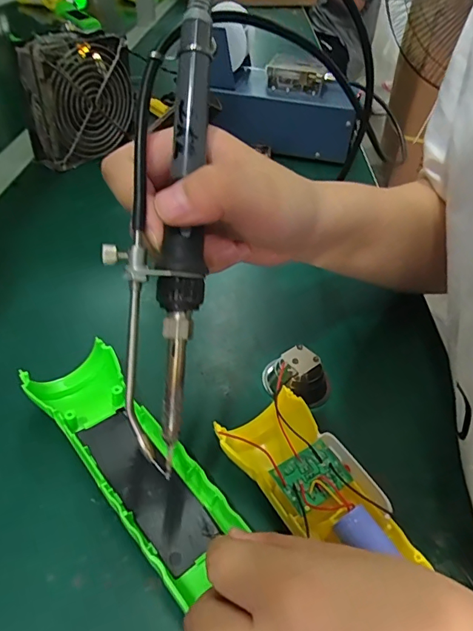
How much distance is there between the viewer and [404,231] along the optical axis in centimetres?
28.9

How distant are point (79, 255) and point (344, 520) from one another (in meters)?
0.318

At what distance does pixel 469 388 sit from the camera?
0.199m

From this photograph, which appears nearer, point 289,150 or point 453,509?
point 453,509

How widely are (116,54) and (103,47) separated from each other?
16 mm

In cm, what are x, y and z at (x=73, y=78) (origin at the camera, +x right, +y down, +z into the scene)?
(-16.6, -24.0, 46.7)

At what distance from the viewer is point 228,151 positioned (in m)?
0.202

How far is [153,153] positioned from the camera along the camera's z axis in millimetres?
195

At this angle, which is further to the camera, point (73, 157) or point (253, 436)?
point (73, 157)

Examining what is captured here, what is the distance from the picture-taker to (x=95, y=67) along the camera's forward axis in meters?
0.480

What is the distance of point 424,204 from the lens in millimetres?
306

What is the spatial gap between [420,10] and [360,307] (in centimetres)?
73.7

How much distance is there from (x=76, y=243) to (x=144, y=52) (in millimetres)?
766

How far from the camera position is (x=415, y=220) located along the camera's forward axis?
0.970ft

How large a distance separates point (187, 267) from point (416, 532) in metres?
0.180

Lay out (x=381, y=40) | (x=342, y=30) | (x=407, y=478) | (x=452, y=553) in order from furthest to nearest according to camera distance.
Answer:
1. (x=381, y=40)
2. (x=342, y=30)
3. (x=407, y=478)
4. (x=452, y=553)

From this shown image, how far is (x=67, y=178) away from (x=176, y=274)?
15.27 inches

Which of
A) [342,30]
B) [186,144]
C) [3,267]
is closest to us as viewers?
[186,144]

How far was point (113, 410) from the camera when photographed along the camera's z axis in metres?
0.265

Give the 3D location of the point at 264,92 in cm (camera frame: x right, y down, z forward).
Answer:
(3.1, -25.4, 52.5)

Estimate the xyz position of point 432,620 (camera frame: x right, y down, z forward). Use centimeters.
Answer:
(5.7, 8.9, 13.4)

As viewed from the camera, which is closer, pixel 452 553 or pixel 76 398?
pixel 452 553

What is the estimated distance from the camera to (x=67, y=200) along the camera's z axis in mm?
474
